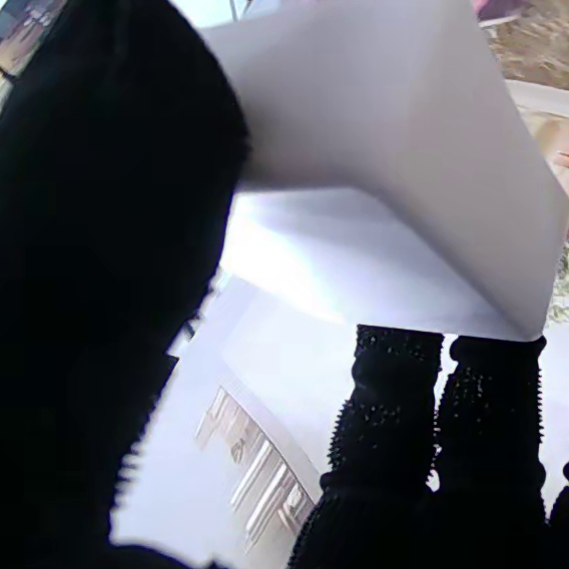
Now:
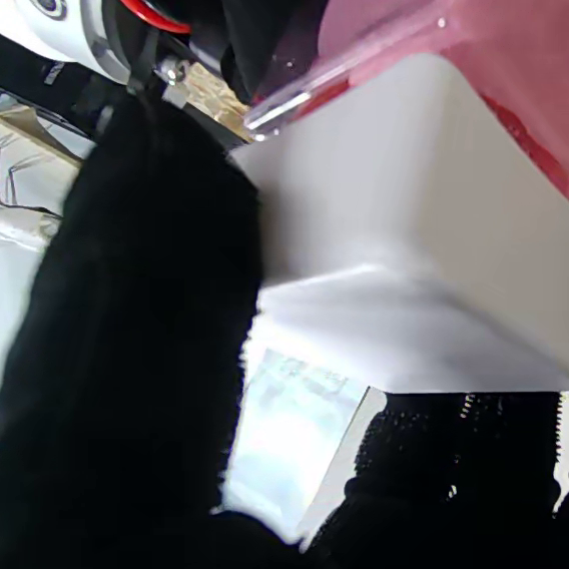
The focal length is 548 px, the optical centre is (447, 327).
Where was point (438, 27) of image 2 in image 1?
moved
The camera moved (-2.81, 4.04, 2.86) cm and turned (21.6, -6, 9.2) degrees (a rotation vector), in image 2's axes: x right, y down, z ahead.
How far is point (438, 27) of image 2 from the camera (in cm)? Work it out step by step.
In image 1: it moved, so can't triangulate
Depth ≈ 8.4 cm
